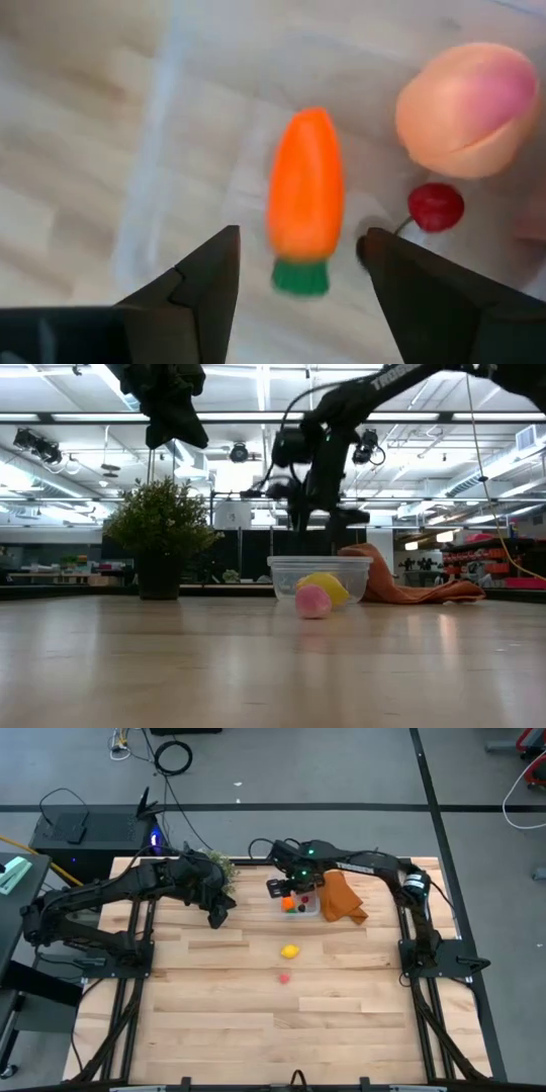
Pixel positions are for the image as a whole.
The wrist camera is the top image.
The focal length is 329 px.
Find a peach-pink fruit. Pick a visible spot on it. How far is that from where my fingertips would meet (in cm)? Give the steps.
Where the fingertips would meet: pixel (298, 240), depth ≈ 10.9 cm
Peach-pink fruit: pixel (468, 106), depth ≈ 12.7 cm
Ahead = object depth − fingertip depth = 12.7 − 10.9 = 1.8 cm
Right of the fingertips ≈ 6.8 cm
Down from the fingertips ≈ -4.9 cm
Distance = √(ahead² + right² + down²) = √(1.8² + 6.8² + (-4.9)²) = 8.6 cm
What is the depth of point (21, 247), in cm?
24.7
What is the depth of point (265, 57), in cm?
18.5
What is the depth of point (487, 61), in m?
0.13
